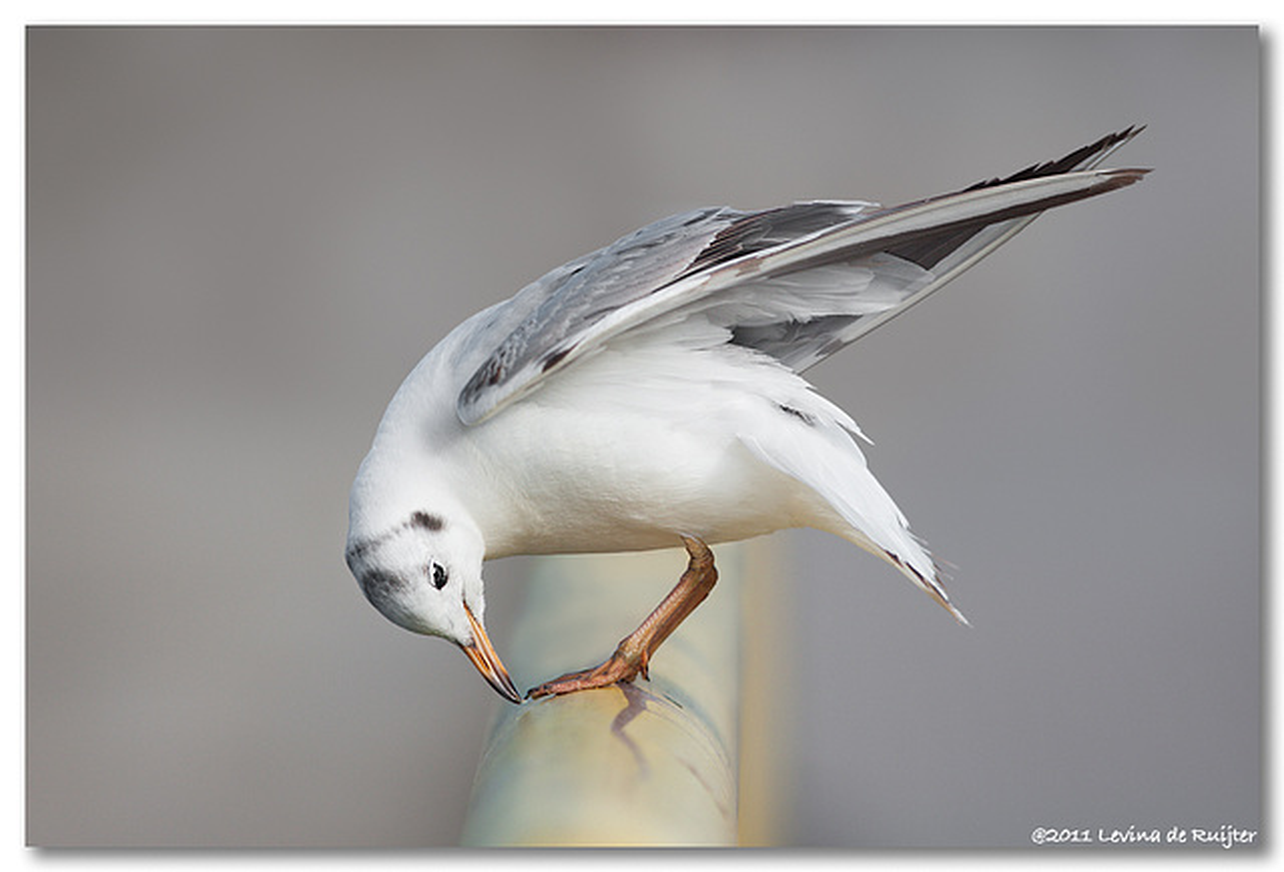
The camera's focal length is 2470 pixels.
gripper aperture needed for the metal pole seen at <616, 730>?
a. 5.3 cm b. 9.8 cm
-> b.
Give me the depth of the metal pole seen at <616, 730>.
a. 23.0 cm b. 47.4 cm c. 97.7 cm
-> c.
